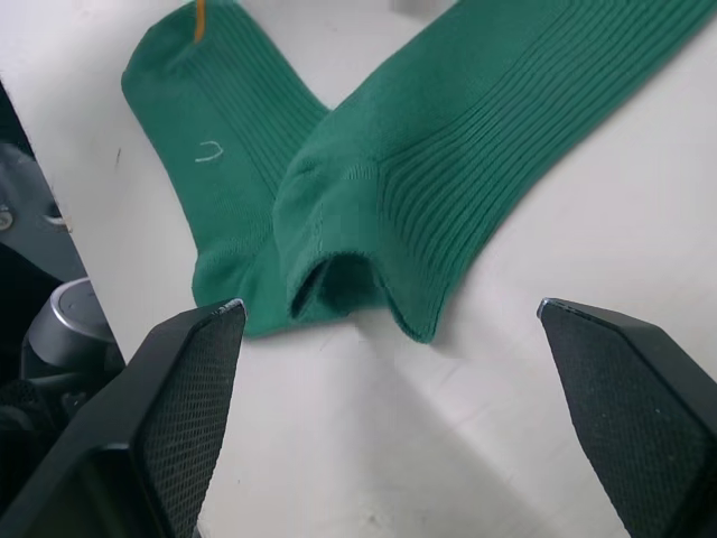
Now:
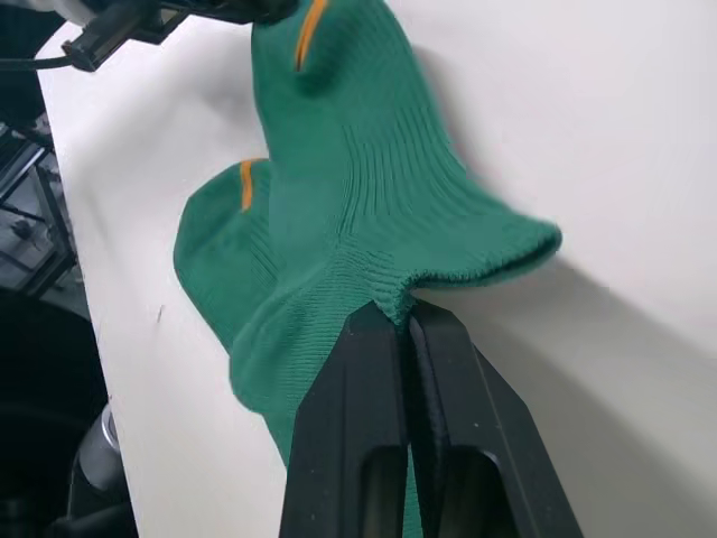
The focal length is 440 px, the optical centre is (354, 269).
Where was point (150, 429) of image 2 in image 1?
[115, 245]
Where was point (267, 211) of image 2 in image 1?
[224, 43]
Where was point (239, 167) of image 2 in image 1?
[193, 10]
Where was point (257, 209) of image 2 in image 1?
[213, 44]
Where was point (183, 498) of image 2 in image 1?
[152, 288]
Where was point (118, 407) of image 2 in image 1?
[79, 234]
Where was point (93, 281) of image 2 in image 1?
[41, 138]
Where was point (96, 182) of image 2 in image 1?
[33, 51]
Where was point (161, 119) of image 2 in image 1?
out of view
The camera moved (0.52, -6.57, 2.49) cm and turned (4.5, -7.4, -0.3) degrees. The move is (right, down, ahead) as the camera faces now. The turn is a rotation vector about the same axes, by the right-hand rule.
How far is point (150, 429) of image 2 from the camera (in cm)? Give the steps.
In image 1: (115, 245)
Lens distortion: small
Corrected for the turn = (115, 245) rotated by (-4.5, 7.4, 0.3) degrees = (184, 279)
Shift in y = 279 - 429 = -150 px
Pixels from centre = 279 - 269 = 10 px
Depth = (focal length · move down - pixels from centre · move ahead) / shift = (440 · (-6.57) - 10 · 2.49) / (-150) = (-2890.8 - 24.9) / (-150) = -2915.7 / (-150) = 19.4 cm
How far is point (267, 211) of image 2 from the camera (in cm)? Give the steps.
In image 1: (224, 43)
Lens distortion: small
Corrected for the turn = (224, 43) rotated by (-4.5, 7.4, 0.3) degrees = (288, 90)
Shift in y = 90 - 211 = -121 px
Pixels from centre = 90 - 269 = -179 px
Depth = (focal length · move down - pixels from centre · move ahead) / shift = (440 · (-6.57) - (-179) · 2.49) / (-121) = (-2890.8 - (-445.71)) / (-121) = -2445.09 / (-121) = 20.2 cm
